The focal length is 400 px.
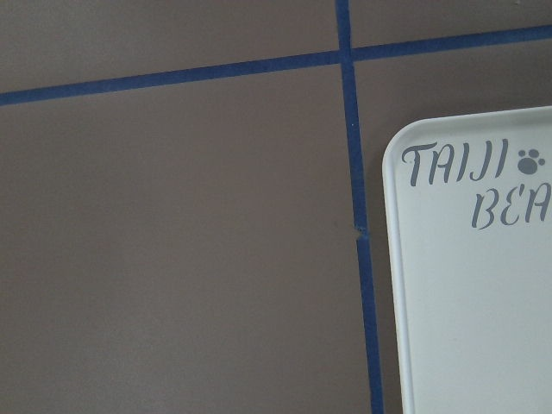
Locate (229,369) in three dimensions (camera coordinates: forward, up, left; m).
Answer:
(0.328, -0.131, 0.038)

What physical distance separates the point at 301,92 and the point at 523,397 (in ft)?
0.958

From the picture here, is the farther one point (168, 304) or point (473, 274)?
point (168, 304)

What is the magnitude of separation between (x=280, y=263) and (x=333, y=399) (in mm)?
118

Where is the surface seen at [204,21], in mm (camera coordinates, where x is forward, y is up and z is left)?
(310, 145, 55)

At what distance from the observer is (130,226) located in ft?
1.071

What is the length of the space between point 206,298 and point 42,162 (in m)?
0.175

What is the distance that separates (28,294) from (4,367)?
2.75 inches

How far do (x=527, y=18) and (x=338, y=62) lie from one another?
14.1cm

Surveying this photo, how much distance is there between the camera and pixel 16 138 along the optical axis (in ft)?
1.077

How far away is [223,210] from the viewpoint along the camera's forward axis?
12.60 inches

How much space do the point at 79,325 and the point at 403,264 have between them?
0.883 ft

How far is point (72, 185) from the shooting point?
0.328m

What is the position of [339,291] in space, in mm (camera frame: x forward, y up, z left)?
(317, -65, -50)

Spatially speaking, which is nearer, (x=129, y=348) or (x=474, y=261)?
(x=474, y=261)

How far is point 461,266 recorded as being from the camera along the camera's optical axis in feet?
1.005

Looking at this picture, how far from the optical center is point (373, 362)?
0.319m

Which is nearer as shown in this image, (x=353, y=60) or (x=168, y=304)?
(x=353, y=60)

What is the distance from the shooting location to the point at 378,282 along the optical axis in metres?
0.314

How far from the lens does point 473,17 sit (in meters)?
0.295

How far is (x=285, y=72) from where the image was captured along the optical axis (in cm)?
30.8
